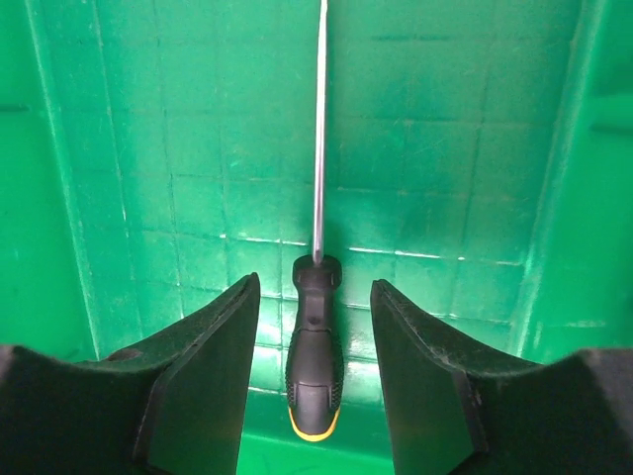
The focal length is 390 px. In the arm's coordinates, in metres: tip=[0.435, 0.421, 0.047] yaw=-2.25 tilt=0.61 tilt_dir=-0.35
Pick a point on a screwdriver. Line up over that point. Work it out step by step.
Screwdriver: pixel (315, 356)
Where the gripper would land: (318, 278)
Error right in the image ≈ 0.000 m
Error up in the image ≈ -0.032 m
Image right, in the arm's axes = (cos(yaw), sin(yaw)) = (cos(-2.25), sin(-2.25)) = (-0.628, -0.778)
Image up, in the arm's axes = (-sin(yaw), cos(yaw)) = (0.778, -0.628)
Move = error right · image right + error up · image up = 0.000 · (-0.628, -0.778) + (-0.032) · (0.778, -0.628) = (-0.025, 0.020) m
New position = tip + move = (0.435, 0.421) + (-0.025, 0.020) = (0.410, 0.441) m
Length of the move = √((-0.025)² + 0.020²) = 0.032 m
Already lined up (within 0.02 m)? 0.032 ≥ 0.02, so no
